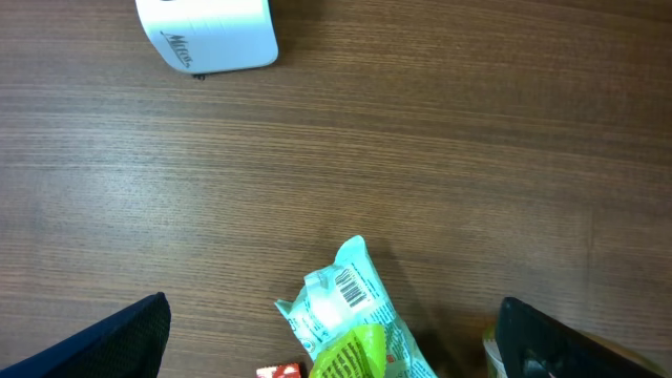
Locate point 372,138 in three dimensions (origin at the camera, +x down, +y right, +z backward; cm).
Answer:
(-4.0, 3.2, -27.7)

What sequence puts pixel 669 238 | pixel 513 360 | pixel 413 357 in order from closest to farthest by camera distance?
pixel 513 360 → pixel 413 357 → pixel 669 238

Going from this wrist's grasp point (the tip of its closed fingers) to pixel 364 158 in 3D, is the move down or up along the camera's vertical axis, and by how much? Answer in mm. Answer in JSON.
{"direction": "up", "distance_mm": 59}

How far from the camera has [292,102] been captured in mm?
282

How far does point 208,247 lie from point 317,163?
109mm

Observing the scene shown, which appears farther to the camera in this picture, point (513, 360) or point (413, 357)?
point (413, 357)

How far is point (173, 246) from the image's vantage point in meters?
0.27

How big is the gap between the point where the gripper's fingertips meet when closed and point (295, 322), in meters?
0.14

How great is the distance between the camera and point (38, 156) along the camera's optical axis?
280 millimetres

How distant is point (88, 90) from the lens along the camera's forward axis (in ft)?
0.94

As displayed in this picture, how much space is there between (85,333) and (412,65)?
0.910 ft

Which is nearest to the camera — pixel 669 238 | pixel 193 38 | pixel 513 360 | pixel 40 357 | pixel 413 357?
pixel 40 357

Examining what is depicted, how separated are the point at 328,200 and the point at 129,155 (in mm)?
168

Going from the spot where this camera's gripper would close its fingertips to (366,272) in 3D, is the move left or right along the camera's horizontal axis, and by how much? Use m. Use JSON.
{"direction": "right", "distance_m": 0.023}

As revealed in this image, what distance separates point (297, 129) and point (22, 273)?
0.25 meters

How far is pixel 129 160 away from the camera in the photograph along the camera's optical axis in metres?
0.28

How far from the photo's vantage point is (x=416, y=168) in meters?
0.27

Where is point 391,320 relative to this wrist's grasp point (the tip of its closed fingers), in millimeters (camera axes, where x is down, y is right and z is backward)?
(51, 38, -124)

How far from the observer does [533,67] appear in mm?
282

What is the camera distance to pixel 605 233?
0.870ft

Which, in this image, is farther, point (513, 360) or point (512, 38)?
point (512, 38)

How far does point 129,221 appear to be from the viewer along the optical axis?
0.894 feet

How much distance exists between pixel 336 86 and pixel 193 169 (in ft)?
0.44

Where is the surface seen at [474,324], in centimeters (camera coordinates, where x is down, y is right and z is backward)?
(10.5, 10.8, -25.9)

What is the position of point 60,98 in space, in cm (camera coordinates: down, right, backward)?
(-7.6, -23.1, -28.5)

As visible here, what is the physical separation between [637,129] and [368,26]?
23.6 centimetres
